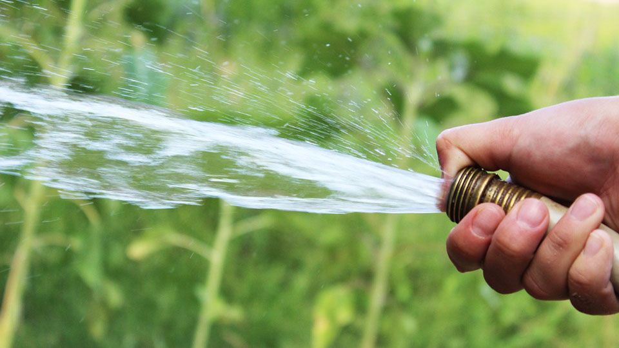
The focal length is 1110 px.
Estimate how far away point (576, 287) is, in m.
0.484
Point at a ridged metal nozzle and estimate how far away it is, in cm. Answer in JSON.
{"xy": [481, 193], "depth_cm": 46.7}
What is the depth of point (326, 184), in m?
0.489
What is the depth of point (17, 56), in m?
0.603
